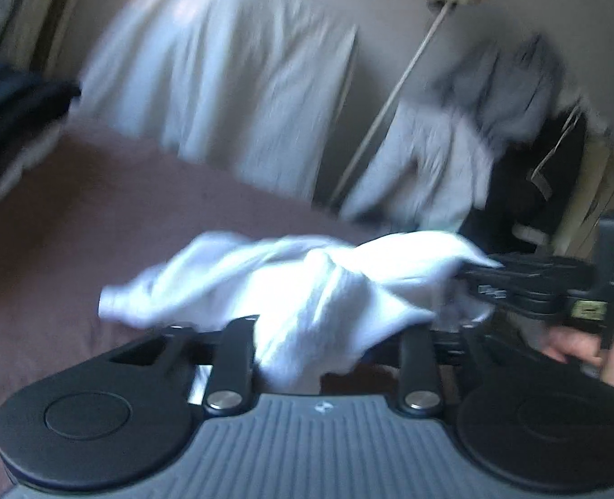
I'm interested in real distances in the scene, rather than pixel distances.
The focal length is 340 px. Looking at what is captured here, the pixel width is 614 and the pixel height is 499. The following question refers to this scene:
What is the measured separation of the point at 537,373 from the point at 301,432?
0.056 metres

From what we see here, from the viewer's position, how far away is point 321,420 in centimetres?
6.0

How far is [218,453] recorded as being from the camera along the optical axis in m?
0.050

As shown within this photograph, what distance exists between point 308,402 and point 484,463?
37 millimetres

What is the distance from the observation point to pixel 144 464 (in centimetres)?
4.4

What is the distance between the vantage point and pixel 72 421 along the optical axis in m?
0.049

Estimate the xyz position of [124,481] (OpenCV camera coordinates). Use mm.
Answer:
(-31, 38, 40)

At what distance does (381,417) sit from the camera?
59mm

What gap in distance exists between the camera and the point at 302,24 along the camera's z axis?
89.3cm

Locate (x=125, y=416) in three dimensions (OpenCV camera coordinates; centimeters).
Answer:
(-3.6, 3.3, 5.4)

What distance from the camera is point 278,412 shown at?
6.2cm

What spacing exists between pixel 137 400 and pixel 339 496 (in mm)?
45

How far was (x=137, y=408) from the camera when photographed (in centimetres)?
5.7

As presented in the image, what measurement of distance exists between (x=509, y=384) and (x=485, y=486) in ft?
0.094

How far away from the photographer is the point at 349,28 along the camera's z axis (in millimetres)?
928

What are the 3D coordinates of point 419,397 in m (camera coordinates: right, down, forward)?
(0.023, 0.031, 0.063)

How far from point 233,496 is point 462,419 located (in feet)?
0.143

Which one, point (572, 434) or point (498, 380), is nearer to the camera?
point (572, 434)

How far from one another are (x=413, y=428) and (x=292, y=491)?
0.086 ft
